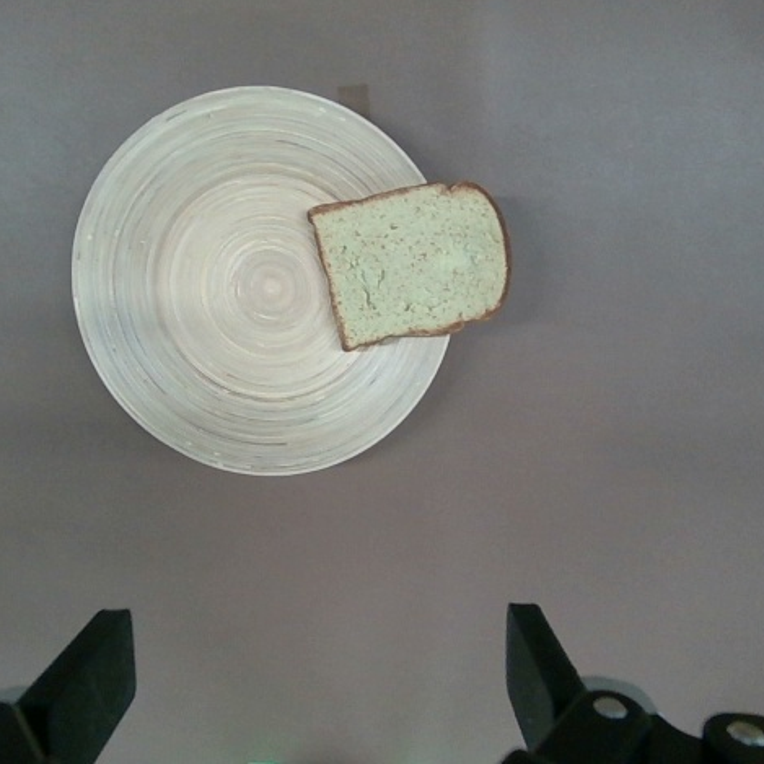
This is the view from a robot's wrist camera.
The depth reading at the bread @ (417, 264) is 47.0 cm.
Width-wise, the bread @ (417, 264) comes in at 14.0 cm.
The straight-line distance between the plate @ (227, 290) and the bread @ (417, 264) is 16.4 cm.
